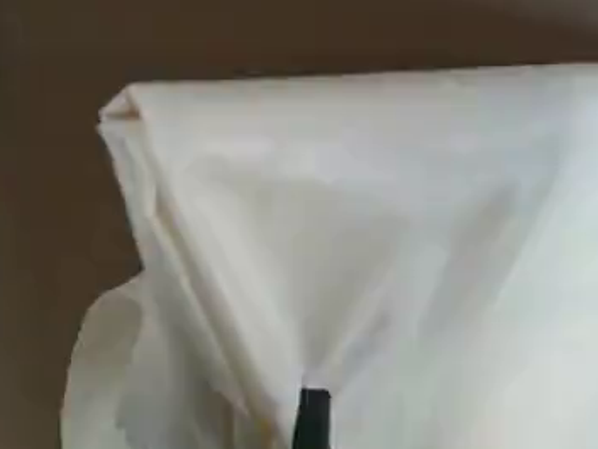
**Question:** What is the distance between the camera and the spot at x=397, y=83? In centimetres, please.
**Answer:** 20.0 cm

**Question:** What is the distance between the camera and the spot at x=387, y=263? In centimetres, please.
**Answer:** 22.0 cm

**Question:** What is the distance between the camera and the spot at x=90, y=404? In centimetres, please.
**Answer:** 16.7 cm

**Question:** What is the distance between the camera and the spot at x=44, y=48? In centimetres, please.
**Answer:** 19.9 cm

**Question:** What is the distance between the camera and the spot at x=534, y=155? In centimetres, please.
**Answer:** 21.1 cm

